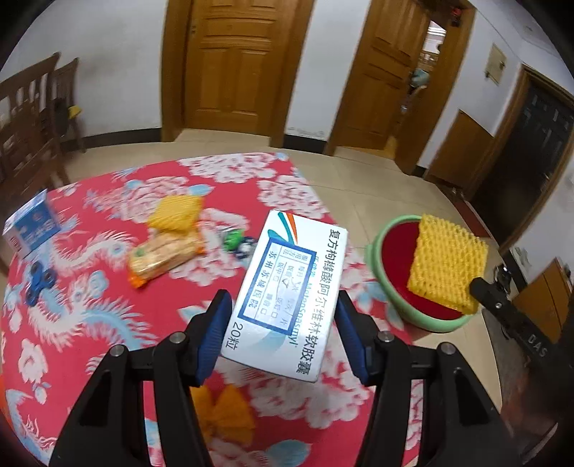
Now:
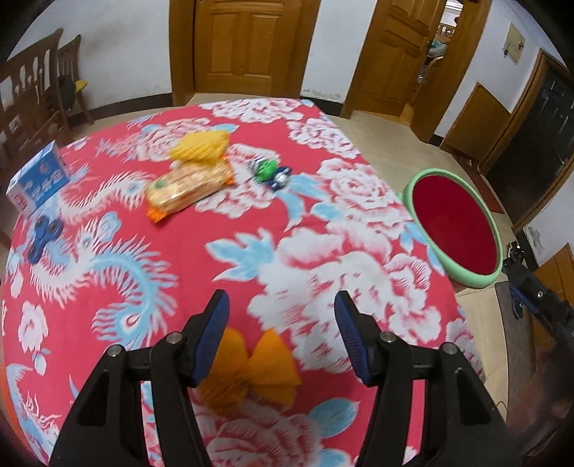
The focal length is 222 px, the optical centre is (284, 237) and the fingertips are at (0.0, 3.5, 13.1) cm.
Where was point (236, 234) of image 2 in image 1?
[204, 301]
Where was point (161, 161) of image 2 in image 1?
[142, 223]
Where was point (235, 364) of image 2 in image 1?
[203, 409]
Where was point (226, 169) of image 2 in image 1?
[197, 240]
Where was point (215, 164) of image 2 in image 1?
[187, 234]
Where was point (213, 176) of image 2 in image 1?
[185, 247]
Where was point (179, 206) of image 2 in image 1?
[156, 273]
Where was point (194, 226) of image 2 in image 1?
[169, 292]
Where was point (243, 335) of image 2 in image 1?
[209, 387]
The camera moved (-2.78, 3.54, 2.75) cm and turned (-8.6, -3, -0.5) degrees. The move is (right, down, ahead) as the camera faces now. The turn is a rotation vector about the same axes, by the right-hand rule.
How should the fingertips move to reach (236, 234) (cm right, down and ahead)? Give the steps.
In image 1: (204, 301)
Lens distortion: too large to triangulate
Depth by eye ≈ 19.4 cm
Right of the camera = (x − centre x) × depth / focal length = (236 − 284) × 19.4 / 222 = -4.2 cm
Down from the camera = (y − centre y) × depth / focal length = (234 − 237) × 19.4 / 222 = -0.3 cm
Offset = (right, down, depth) − fingertips = (-4.2, -0.3, 19.4) − (0.0, 3.5, 13.1) = (-4.2, -3.8, 6.3) cm
Between the fingers? no
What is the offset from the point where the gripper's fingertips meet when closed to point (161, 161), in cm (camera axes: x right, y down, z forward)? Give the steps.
In image 1: (142, 223)
Lens distortion: too large to triangulate
Depth by eye ≈ 23.5 cm
Right of the camera ≈ -15.4 cm
Down from the camera ≈ -9.5 cm
Offset = (right, down, depth) − fingertips = (-15.4, -9.5, 23.5) − (0.0, 3.5, 13.1) = (-15.4, -13.0, 10.4) cm
Between the fingers? no
